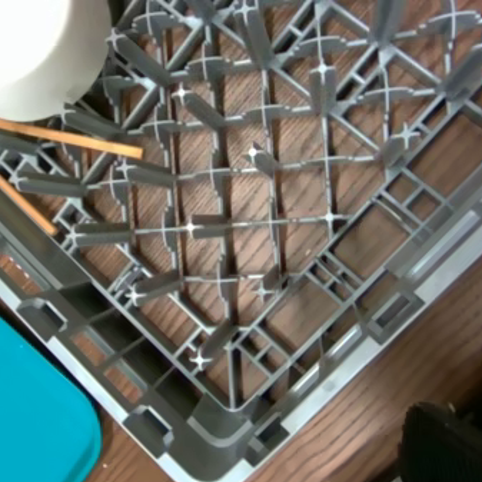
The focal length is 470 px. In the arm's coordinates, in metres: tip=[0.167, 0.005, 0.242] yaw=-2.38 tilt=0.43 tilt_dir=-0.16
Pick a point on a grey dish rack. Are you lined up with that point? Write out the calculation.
Grey dish rack: at (213, 391)
Spot straight below the gripper: (273, 276)
Offset right in the picture ≈ -0.041 m
Offset up in the picture ≈ -0.087 m
Picture right, in the arm's axes = (cos(yaw), sin(yaw)) = (cos(-2.38), sin(-2.38)) = (-0.724, -0.690)
Picture up, in the arm's axes = (-sin(yaw), cos(yaw)) = (0.690, -0.724)
Move = offset right × picture right + offset up × picture up = -0.041 × (-0.724, -0.690) + (-0.087) × (0.690, -0.724) = (-0.030, 0.091) m
New position = tip + move = (0.167, 0.005) + (-0.030, 0.091) = (0.137, 0.096) m
Length of the move = √((-0.030)² + 0.091²) = 0.096 m
Lined up (within 0.02 m)? 0.096 ≥ 0.02, so no
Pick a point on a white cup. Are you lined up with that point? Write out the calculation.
White cup: at (19, 49)
Spot straight below the gripper: (273, 276)
Offset right in the picture ≈ -0.146 m
Offset up in the picture ≈ 0.142 m
Picture right, in the arm's axes = (cos(yaw), sin(yaw)) = (cos(-2.38), sin(-2.38)) = (-0.724, -0.690)
Picture up, in the arm's axes = (-sin(yaw), cos(yaw)) = (0.690, -0.724)
Move = offset right × picture right + offset up × picture up = -0.146 × (-0.724, -0.690) + 0.142 × (0.690, -0.724) = (0.204, -0.002) m
New position = tip + move = (0.167, 0.005) + (0.204, -0.002) = (0.371, 0.003) m
Length of the move = √(0.204² + (-0.002)²) = 0.204 m
Lined up (within 0.02 m)? 0.204 ≥ 0.02, so no
